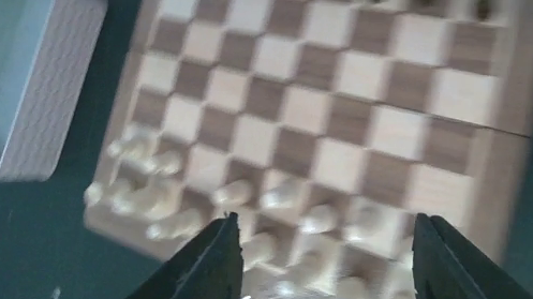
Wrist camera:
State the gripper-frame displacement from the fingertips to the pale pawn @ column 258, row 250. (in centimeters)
Along the gripper's own axes, the pale pawn @ column 258, row 250 is offset from the fingertips by 4.0 cm to the left, 12.9 cm down and 11.9 cm forward.

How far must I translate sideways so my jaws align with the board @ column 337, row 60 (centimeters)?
The lateral shift required before the jaws line up with the board is 0.8 cm to the right.

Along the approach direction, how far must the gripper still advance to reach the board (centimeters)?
Ignoring sideways offset, the board is ahead of the fingertips along the approach axis by 18.2 cm.

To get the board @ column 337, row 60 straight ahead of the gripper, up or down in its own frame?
For pointing at the board @ column 337, row 60, the required vertical shift in the end effector's frame is down.

